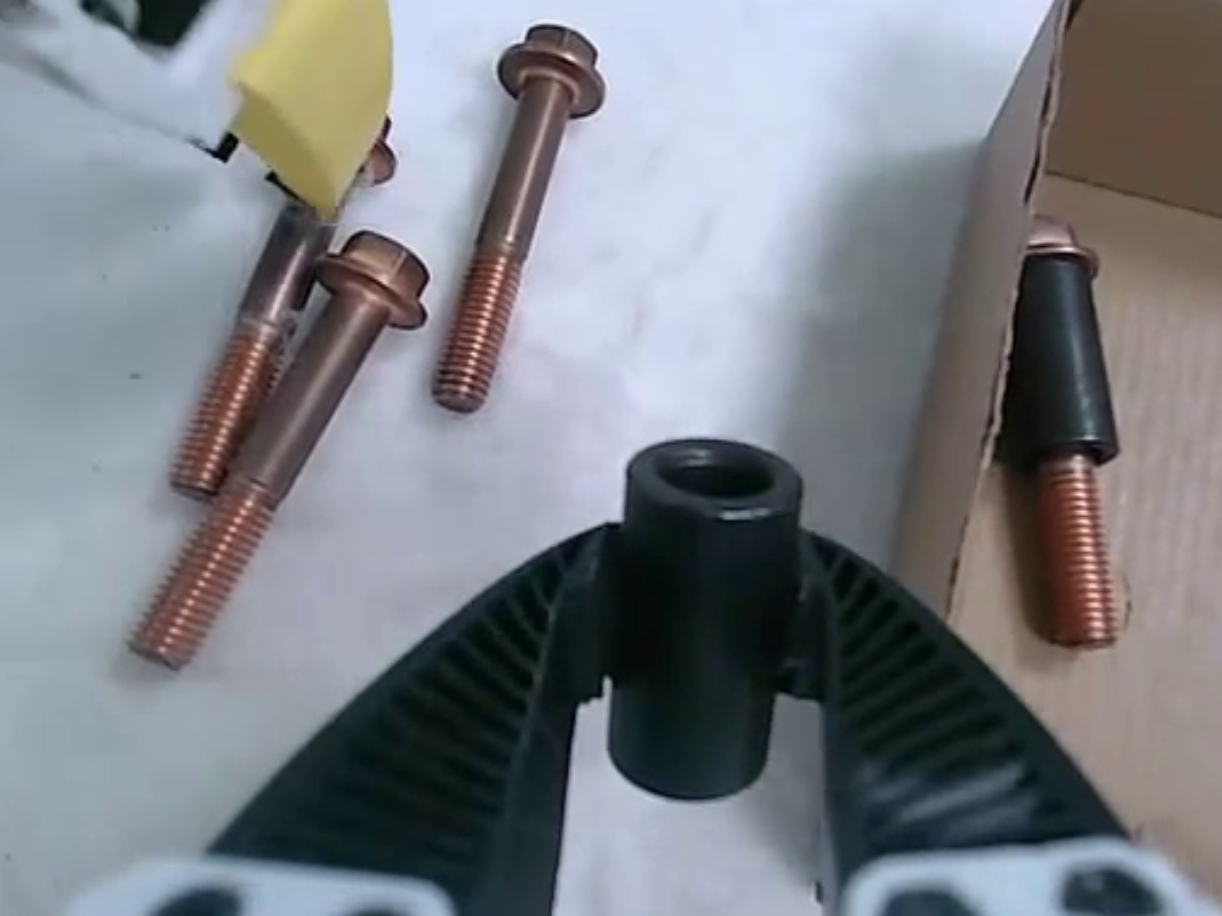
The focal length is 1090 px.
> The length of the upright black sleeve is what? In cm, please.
4.2
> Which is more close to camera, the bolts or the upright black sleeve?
upright black sleeve
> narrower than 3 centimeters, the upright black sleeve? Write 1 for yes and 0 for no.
1
